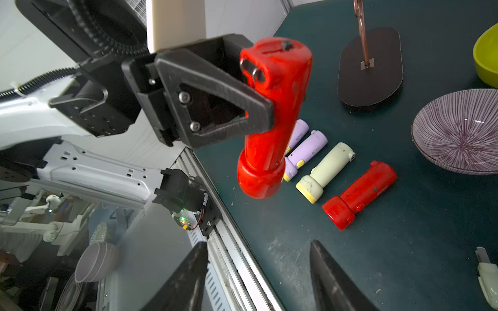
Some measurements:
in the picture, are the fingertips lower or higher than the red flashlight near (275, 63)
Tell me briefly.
In the picture, the fingertips appear lower than the red flashlight near (275, 63).
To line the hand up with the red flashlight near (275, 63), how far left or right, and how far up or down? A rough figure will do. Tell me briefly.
Approximately 0 inches to the right and 3 inches up.
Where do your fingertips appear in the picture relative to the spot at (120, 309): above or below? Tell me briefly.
The fingertips appear above the spot at (120, 309) in the picture.
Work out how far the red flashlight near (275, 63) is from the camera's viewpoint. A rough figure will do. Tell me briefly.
Roughly 4 inches.
